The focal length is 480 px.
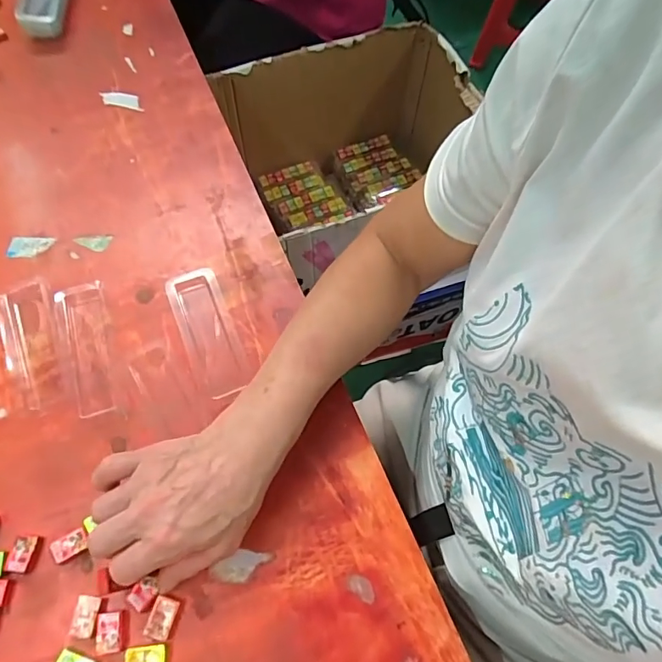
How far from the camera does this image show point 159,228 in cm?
49.7

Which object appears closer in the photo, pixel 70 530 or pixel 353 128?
pixel 70 530

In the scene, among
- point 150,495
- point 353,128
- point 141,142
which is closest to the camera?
point 150,495

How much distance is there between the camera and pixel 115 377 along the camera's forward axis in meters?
0.420

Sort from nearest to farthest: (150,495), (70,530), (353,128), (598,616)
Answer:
(598,616)
(150,495)
(70,530)
(353,128)

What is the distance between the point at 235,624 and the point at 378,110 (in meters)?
0.955

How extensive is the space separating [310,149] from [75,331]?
0.727m

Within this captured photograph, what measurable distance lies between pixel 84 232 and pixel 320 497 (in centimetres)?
35.4

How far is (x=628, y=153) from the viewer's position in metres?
0.209

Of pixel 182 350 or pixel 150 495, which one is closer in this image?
pixel 150 495

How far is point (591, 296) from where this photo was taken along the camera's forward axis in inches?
8.21

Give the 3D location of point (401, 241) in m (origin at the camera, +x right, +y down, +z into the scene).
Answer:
(0.054, -0.069, 0.368)

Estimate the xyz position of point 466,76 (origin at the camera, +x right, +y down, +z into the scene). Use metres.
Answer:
(0.230, -0.431, 0.815)

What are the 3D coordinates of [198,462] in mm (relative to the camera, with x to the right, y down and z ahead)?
(-90, 90, 326)

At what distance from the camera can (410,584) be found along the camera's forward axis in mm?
351

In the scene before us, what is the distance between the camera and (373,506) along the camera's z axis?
1.233 ft

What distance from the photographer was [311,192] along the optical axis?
3.256ft

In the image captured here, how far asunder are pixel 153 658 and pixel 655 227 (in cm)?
38.1

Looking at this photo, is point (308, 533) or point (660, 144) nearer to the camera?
point (660, 144)

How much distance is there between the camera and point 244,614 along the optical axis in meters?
0.342

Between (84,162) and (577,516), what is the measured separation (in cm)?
57.3

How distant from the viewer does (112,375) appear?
1.380ft

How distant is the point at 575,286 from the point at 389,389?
0.363m
